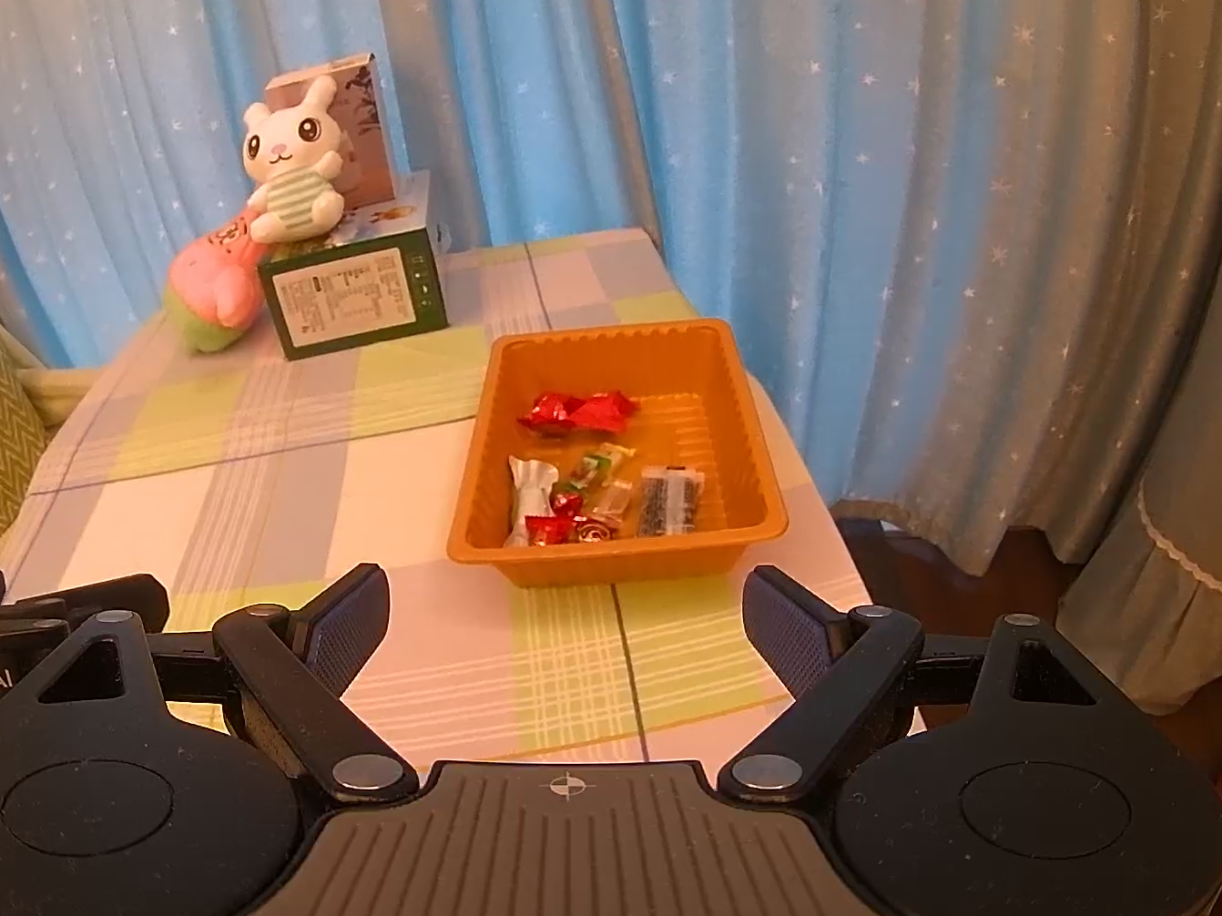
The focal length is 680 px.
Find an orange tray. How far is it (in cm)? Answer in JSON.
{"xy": [697, 417], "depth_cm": 60.3}
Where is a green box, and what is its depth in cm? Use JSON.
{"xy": [358, 285], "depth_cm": 73.3}
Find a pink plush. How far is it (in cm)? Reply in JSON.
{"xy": [211, 298], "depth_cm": 75.6}
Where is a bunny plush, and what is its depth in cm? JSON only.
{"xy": [292, 146], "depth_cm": 67.5}
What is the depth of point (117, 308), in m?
1.286
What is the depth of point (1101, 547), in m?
1.014
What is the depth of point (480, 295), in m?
0.839
